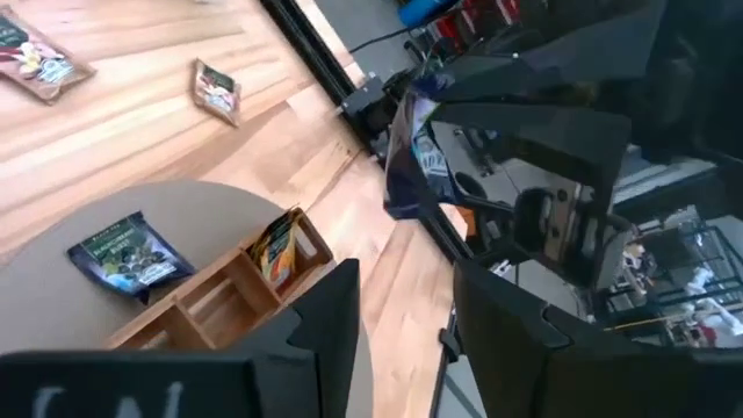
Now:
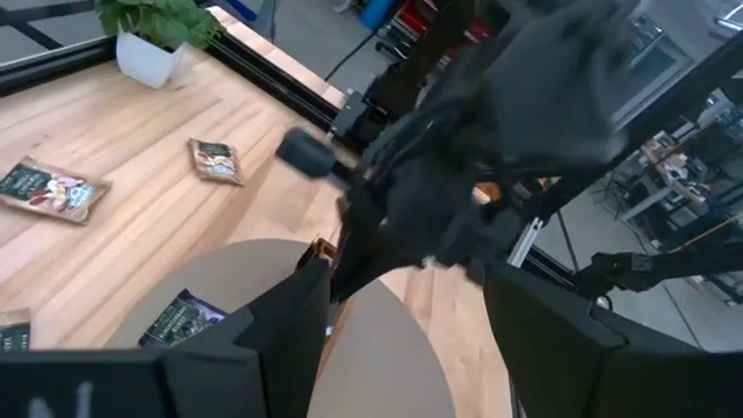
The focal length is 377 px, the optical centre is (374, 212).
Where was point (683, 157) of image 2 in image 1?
[641, 249]
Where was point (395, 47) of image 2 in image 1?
[423, 51]
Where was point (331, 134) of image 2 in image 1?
[341, 109]
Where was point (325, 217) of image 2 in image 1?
[308, 188]
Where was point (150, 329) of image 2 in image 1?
[86, 241]
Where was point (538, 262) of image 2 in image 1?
hidden
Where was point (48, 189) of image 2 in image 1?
[20, 50]
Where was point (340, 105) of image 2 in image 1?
[358, 84]
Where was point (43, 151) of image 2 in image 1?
[29, 8]
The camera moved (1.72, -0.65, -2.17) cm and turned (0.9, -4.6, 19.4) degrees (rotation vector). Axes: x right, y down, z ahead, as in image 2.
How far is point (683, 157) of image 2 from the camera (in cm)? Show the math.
In image 1: (641, 249)
Lens distortion: small
Corrected for the turn = (641, 249) rotated by (-0.9, 4.6, -19.4) degrees = (687, 155)
Parallax in x = 687 - 683 = 4 px, too small to triangulate
Estimated depth ≈ 448.6 cm
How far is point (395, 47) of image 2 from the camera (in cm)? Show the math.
In image 1: (423, 51)
Lens distortion: small
Corrected for the turn = (423, 51) rotated by (-0.9, 4.6, -19.4) degrees = (397, 44)
Parallax in y = 44 - 47 = -3 px, too small to triangulate
Estimated depth ≈ 382.8 cm
